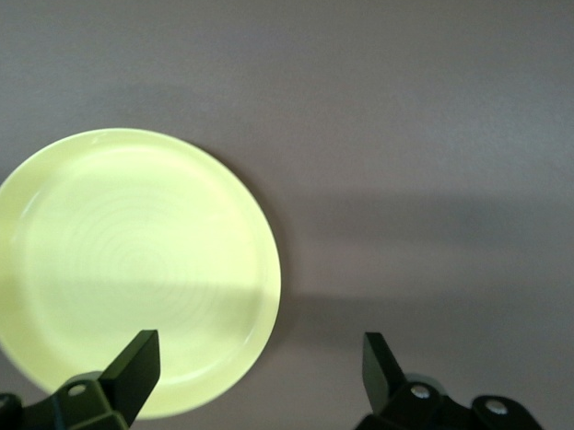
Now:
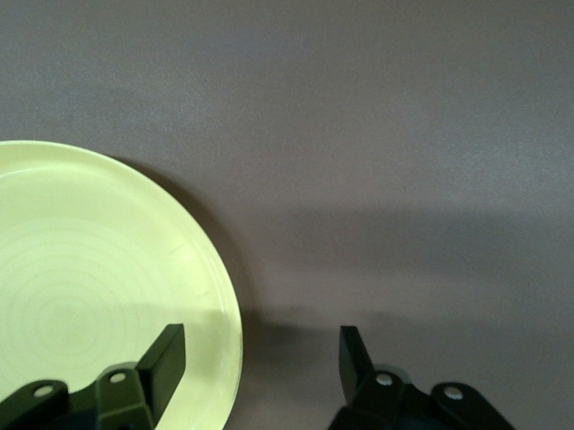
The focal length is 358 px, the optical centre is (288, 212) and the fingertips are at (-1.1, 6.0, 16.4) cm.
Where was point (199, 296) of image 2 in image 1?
[248, 255]
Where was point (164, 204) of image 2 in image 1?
[220, 176]
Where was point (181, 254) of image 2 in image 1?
[232, 217]
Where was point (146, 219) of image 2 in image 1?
[205, 189]
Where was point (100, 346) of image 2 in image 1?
[168, 288]
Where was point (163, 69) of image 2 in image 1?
[209, 68]
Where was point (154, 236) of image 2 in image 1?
[211, 201]
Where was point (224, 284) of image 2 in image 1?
[268, 244]
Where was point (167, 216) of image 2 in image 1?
[222, 187]
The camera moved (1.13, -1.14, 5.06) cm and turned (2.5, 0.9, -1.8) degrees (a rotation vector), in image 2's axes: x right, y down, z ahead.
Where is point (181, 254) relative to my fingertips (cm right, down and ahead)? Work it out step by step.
Same point in image 1: (232, 217)
Lens distortion: small
Corrected for the turn = (232, 217) rotated by (-2.5, -0.9, 1.8) degrees = (226, 231)
Parallax in x = 226 − 181 = 45 px
Pixels from centre = 226 − 288 = -62 px
Depth = (focal length × move right − pixels from centre × move ahead) / parallax = (358 × 1.13 − (-62) × 5.06) / 45 = (404.54 − (-313.72)) / 45 = 718.26 / 45 = 16.0 cm
Right of the camera = (x − centre x) × depth / focal length = (181 − 288) × 16.0 / 358 = -4.8 cm
Down from the camera = (y − centre y) × depth / focal length = (254 − 212) × 16.0 / 358 = 1.9 cm
From the fingertips = (right, down, depth) − fingertips = (-4.8, 1.9, 16.0) − (-1.1, 6.0, 16.4) = (-3.7, -4.1, -0.4) cm
Would closing now pinch that exact spot? no
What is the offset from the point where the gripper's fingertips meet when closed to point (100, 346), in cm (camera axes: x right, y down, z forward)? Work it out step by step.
Same point in image 1: (168, 288)
Lens distortion: small
Corrected for the turn = (168, 288) rotated by (-2.5, -0.9, 1.8) degrees = (158, 301)
Parallax in x = 158 − 100 = 58 px
Pixels from centre = 158 − 288 = -130 px
Depth = (focal length × move right − pixels from centre × move ahead) / parallax = (358 × 1.13 − (-130) × 5.06) / 58 = (404.54 − (-657.8)) / 58 = 1062.34 / 58 = 18.3 cm
Right of the camera ≈ -9.7 cm
Down from the camera ≈ 7.0 cm
From the fingertips = (right, down, depth) − fingertips = (-9.7, 7.0, 18.3) − (-1.1, 6.0, 16.4) = (-8.6, 1.0, 1.9) cm
Would closing now pinch that exact spot? no
